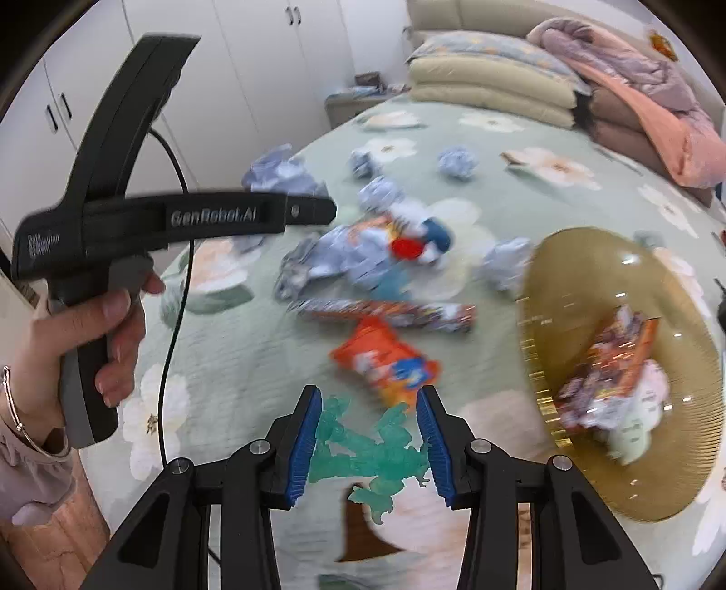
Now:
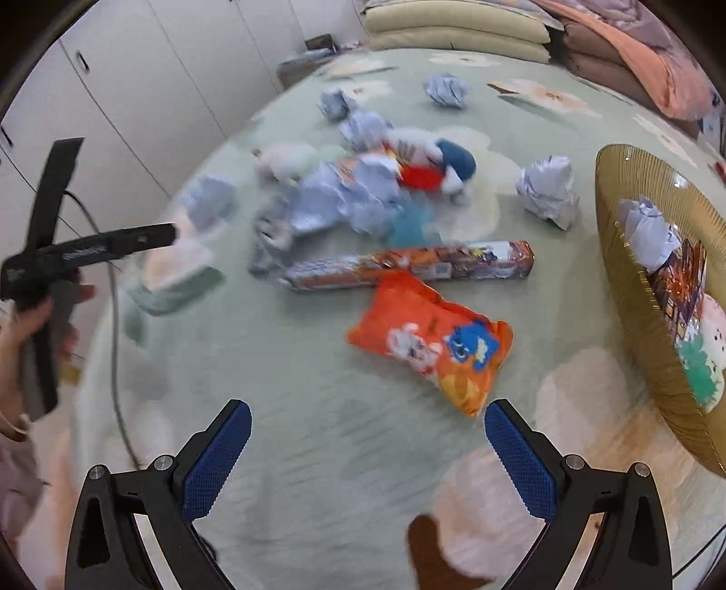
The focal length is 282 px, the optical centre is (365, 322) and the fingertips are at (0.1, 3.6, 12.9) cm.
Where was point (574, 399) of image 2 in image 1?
[487, 425]
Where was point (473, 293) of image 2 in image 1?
[424, 338]
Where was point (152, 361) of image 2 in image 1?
[186, 347]
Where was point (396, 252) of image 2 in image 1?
[377, 302]
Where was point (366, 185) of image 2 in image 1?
[364, 250]
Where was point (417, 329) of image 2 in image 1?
[374, 356]
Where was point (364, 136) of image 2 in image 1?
[375, 203]
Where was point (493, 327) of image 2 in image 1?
[429, 364]
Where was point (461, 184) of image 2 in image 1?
[438, 255]
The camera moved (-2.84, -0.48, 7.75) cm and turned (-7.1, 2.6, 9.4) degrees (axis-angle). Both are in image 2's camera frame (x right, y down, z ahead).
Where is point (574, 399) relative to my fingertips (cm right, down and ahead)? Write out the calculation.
In image 1: (487, 425)
Lens distortion: too large to triangulate
Depth by eye ~ 12.9 cm
Right of the camera ~ 12.4 cm
Down from the camera ~ 4.6 cm
Offset = (right, down, depth) - fingertips = (12.4, 4.6, 12.9) - (0.1, 3.6, 12.9) = (12.3, 1.0, 0.0) cm
Between the fingers? no
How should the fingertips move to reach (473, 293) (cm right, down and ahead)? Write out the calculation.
In image 1: (424, 338)
Lens distortion: too large to triangulate
Depth by eye ~ 17.1 cm
Right of the camera ~ 7.0 cm
Down from the camera ~ -1.9 cm
Offset = (right, down, depth) - fingertips = (7.0, -1.9, 17.1) - (0.1, 3.6, 12.9) = (6.9, -5.5, 4.2) cm
Between the fingers? no
